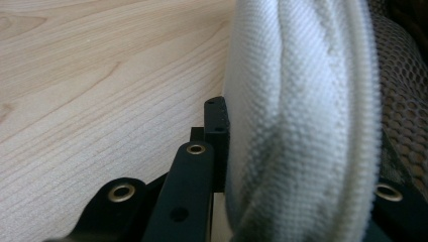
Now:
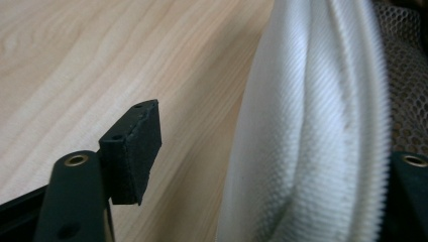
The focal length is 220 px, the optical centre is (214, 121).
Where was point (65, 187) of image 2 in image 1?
on the gripper
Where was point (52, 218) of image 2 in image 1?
on the gripper
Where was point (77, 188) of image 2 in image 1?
on the gripper
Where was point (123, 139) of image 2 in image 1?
on the gripper
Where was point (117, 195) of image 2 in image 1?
on the gripper
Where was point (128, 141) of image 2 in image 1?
on the gripper
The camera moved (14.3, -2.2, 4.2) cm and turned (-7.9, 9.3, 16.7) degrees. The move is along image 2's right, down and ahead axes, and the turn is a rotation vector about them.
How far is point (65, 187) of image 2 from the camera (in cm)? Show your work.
Same point in image 1: it moves with the camera, so can't triangulate
Depth by eye ≈ 6.1 cm
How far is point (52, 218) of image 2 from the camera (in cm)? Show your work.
Same point in image 1: it moves with the camera, so can't triangulate
Depth by eye ≈ 5.1 cm
